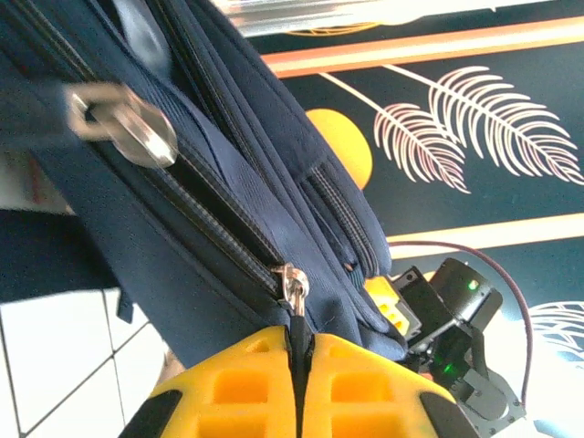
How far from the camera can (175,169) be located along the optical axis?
0.091 meters

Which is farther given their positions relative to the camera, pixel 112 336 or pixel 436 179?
pixel 436 179

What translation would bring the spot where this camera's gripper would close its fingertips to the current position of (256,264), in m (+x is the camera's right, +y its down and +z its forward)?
(-0.011, -0.022, 0.006)

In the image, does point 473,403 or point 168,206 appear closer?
point 168,206

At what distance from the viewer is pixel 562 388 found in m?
0.698

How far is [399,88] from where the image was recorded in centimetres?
64.8

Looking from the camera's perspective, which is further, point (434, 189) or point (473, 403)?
point (434, 189)

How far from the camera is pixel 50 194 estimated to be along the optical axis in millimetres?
223

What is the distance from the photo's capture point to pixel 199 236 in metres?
0.097

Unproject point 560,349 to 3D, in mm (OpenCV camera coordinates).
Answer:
(522, 249, 690)

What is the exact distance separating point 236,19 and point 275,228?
0.615 meters

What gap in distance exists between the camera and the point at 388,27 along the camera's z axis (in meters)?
0.638

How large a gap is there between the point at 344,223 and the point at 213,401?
83 millimetres

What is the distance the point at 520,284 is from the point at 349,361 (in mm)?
745

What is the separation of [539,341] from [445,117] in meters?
0.467

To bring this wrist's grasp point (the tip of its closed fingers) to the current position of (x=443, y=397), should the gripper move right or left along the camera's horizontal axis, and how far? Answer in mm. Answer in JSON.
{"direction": "right", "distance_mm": 25}

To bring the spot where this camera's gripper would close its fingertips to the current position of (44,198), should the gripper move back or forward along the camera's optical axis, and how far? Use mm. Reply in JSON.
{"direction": "forward", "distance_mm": 124}

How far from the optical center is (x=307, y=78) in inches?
25.43

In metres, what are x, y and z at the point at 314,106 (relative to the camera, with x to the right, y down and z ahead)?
(0.043, -0.207, 0.651)

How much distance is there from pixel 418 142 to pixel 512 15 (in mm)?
276

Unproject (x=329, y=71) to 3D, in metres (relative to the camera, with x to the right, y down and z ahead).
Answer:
(0.071, -0.268, 0.645)

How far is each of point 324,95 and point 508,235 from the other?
43.1cm

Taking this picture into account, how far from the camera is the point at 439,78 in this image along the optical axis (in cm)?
64.5

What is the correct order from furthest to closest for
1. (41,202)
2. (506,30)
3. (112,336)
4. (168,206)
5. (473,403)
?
(506,30) → (473,403) → (112,336) → (41,202) → (168,206)

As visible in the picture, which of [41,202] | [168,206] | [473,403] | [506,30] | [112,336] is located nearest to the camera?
[168,206]

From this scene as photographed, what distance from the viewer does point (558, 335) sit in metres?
0.687

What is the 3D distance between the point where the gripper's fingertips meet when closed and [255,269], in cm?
2.4
